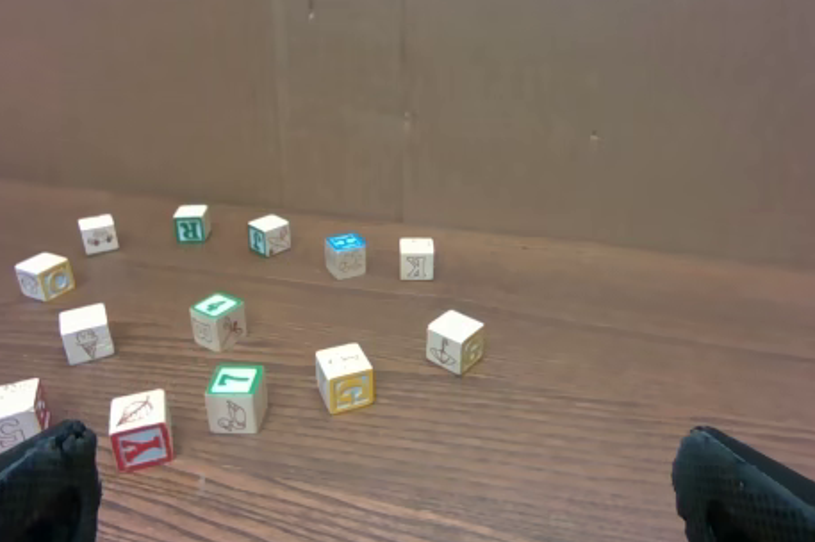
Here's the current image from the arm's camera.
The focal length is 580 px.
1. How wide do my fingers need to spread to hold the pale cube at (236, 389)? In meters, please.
approximately 0.036 m
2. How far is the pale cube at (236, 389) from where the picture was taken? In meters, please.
approximately 0.344 m
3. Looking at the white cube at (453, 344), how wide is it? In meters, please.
approximately 0.043 m
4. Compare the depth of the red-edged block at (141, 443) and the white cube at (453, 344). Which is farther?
the white cube
